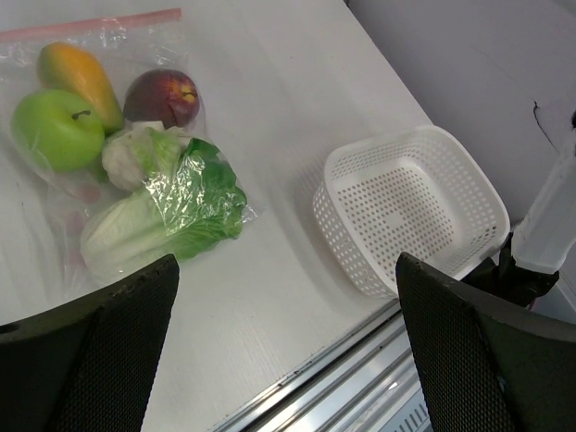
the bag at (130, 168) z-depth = 36 centimetres.
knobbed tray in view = No.
